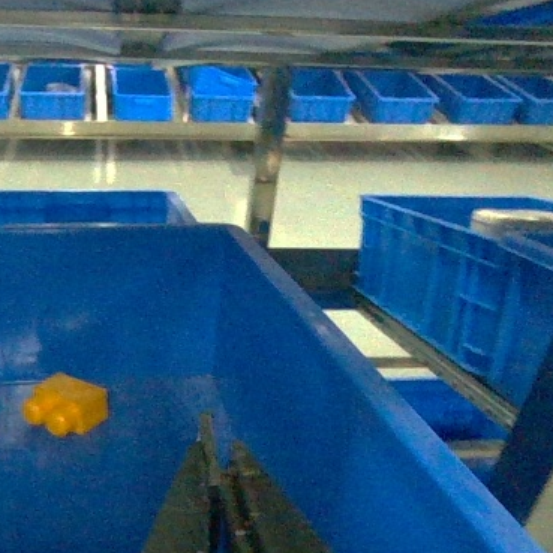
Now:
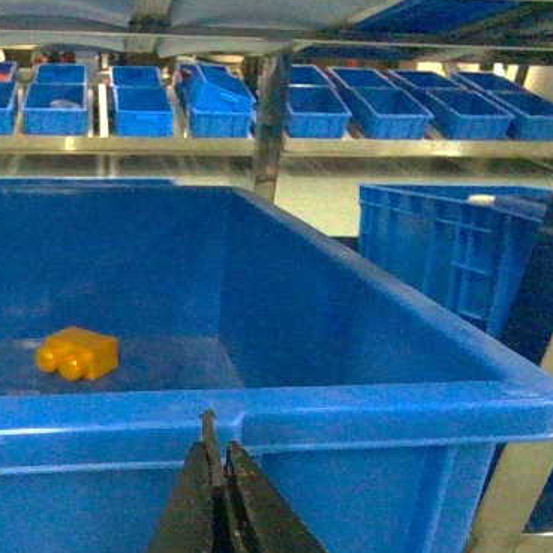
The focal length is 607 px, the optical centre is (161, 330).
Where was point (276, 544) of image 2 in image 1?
on the gripper
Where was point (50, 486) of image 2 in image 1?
out of view
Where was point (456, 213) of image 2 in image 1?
[461, 242]
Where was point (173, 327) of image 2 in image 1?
[166, 368]
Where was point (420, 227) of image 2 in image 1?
[423, 249]
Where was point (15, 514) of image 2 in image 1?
out of view
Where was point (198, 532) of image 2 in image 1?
on the gripper
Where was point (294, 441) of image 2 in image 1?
out of view
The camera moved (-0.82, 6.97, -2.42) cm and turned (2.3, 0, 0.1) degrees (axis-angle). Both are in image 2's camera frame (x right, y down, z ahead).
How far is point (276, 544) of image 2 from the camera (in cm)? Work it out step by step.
Same point in image 1: it moves with the camera, so can't triangulate
Estimated depth: about 7.5 cm
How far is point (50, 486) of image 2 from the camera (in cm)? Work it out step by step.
Same point in image 1: out of view, so can't triangulate
Estimated depth: about 18.4 cm
